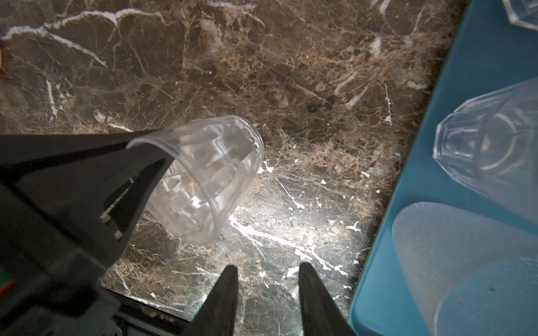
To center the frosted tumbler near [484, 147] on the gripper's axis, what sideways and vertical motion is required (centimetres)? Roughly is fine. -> right: 12 centimeters; up: 5 centimeters
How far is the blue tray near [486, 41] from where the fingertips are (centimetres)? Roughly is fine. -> 22 centimeters
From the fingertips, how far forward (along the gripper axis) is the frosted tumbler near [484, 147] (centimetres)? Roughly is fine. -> 4 centimeters
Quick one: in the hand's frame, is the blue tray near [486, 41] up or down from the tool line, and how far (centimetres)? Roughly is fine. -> up: 10 centimeters
